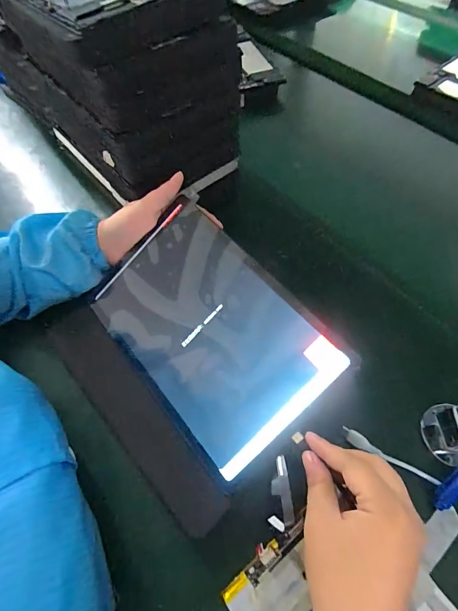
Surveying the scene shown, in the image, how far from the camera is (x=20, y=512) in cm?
20.2

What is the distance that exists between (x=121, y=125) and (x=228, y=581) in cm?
41.1

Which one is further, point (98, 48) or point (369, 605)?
point (98, 48)

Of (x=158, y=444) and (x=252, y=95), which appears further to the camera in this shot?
(x=252, y=95)

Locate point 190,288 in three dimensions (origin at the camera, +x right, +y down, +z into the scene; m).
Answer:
(-0.037, -0.017, 0.340)

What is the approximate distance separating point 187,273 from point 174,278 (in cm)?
1.4

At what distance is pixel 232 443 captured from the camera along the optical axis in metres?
0.29

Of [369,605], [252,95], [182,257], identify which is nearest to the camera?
[369,605]

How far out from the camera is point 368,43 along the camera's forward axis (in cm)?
111.8

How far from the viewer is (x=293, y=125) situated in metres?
0.61

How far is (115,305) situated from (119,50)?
0.22m

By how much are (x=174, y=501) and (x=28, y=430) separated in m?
0.13

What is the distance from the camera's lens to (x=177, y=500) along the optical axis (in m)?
0.29

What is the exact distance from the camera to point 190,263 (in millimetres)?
345

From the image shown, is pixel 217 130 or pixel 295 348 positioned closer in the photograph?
pixel 295 348

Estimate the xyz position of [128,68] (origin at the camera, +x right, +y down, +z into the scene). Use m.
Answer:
(-0.086, -0.202, 0.302)

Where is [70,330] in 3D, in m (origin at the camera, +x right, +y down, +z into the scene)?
(-0.168, 0.027, 0.376)

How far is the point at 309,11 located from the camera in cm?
83.2

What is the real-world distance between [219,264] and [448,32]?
923 mm

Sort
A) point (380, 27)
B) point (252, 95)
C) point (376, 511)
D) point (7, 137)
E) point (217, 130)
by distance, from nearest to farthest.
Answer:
point (376, 511) → point (217, 130) → point (252, 95) → point (7, 137) → point (380, 27)

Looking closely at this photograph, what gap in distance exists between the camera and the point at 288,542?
27.7 centimetres

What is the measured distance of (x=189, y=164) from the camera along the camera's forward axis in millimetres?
420

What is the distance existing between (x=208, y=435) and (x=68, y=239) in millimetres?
237
